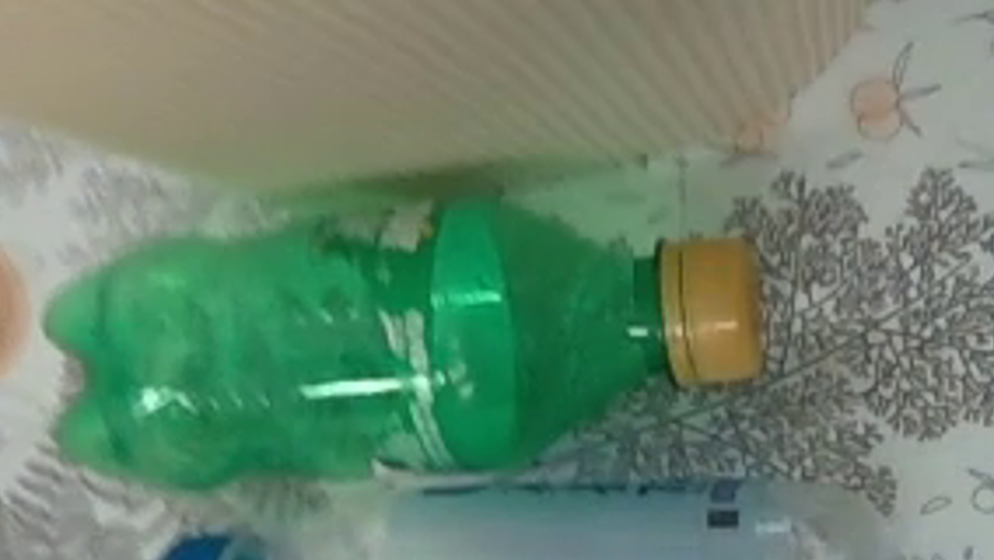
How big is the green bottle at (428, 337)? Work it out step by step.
Physical size ≈ 15.9 cm
Edges: (65, 350), (761, 326)
Size in the image = √((761 − 65)² + (350 − 326)²) = 696 px
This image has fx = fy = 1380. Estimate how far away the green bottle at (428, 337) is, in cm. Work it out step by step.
Distance = focal length × physical size ÷ size in the image = 1380 × 15.9 ÷ 696 = 31.5 cm
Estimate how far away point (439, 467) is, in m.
0.295
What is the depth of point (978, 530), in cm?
29.7
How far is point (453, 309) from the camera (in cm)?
28.3
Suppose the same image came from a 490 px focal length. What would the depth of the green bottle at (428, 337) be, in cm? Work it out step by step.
Distance = focal length × physical size ÷ size in the image = 490 × 15.9 ÷ 696 = 11.2 cm
